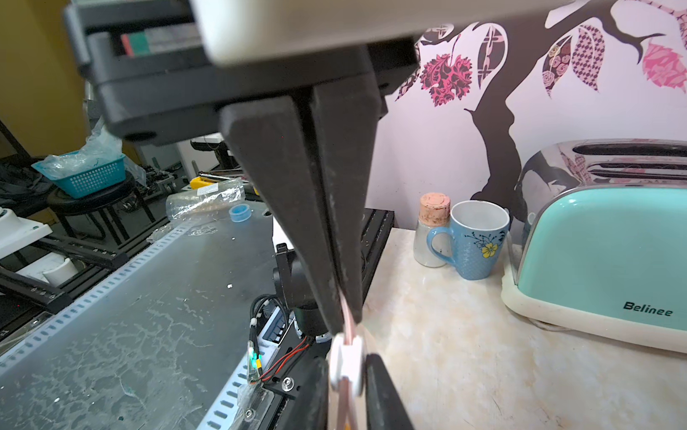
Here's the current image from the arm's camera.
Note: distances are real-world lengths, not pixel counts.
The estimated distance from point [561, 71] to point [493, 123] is 11.1 cm.
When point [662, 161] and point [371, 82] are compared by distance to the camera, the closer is point [371, 82].
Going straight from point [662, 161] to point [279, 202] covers 45.6 cm.
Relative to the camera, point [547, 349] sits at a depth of 35.9 cm.
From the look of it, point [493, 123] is 49.7 cm from the camera.
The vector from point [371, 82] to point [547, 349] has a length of 42.3 cm.
